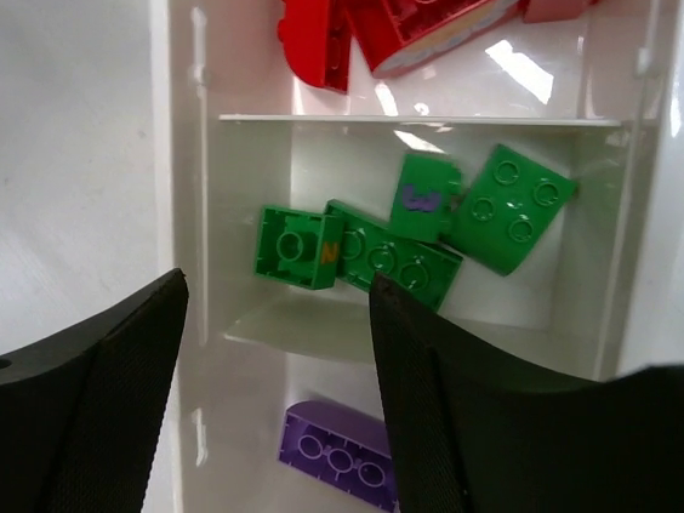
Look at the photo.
Q1. Suppose the arm on whichever side of the frame is closer handles the green brick at <516, 198>. Is that the right-side arm?
A1. Yes

Q2. Someone named the side of the purple lego at <335, 443> that the green brick at <516, 198> is on and got it right. Which side did they name, right or left?
A2. Right

